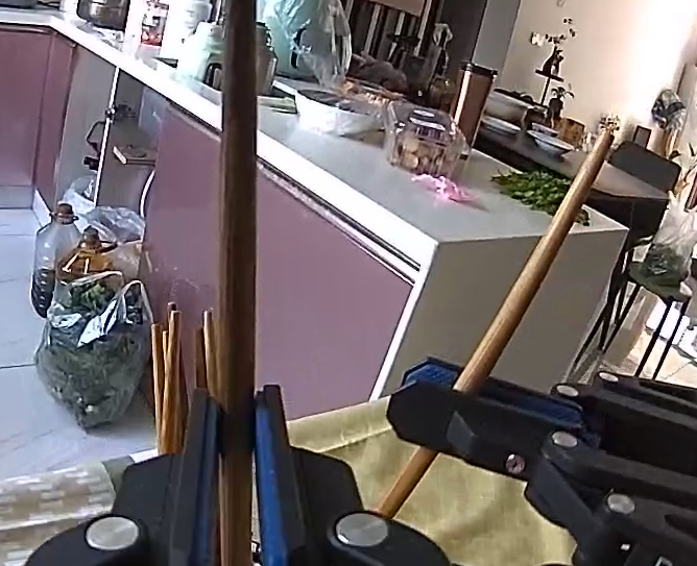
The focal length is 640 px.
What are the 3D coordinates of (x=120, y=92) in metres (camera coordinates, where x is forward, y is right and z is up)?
(1.657, -0.626, 0.534)

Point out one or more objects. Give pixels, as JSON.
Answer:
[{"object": "dark brown chopstick", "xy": [235, 195]}]

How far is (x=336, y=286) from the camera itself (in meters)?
0.975

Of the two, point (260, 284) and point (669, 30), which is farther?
point (669, 30)

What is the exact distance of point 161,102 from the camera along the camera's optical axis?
1504 millimetres

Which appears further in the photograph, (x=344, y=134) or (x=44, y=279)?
(x=44, y=279)

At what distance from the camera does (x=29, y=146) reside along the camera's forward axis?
7.310 ft

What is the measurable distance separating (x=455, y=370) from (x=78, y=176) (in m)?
1.963

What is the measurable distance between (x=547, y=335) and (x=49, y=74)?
1.931 m

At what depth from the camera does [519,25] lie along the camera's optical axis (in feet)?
14.782

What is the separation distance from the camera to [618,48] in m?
5.434

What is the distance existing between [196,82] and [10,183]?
1.303m

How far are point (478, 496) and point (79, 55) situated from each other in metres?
1.916

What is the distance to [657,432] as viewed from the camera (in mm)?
177

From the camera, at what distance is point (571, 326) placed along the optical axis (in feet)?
4.009

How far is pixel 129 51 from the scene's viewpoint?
1.593m

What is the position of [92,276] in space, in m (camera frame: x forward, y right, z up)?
(1.456, -0.610, 0.011)

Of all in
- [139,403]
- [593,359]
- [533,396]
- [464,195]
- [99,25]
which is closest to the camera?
[533,396]
